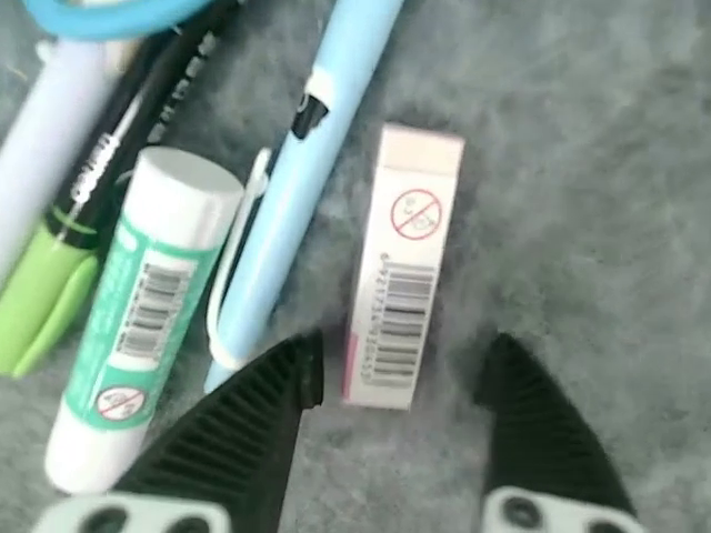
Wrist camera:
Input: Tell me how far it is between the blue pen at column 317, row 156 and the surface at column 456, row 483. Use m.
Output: 0.093 m
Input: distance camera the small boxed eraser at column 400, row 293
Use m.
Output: 0.108 m
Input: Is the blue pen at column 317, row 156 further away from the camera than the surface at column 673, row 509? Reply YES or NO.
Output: NO
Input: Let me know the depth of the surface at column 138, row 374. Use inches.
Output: 4.2 in
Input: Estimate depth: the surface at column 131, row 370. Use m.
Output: 0.105 m
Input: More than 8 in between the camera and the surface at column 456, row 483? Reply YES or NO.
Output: NO
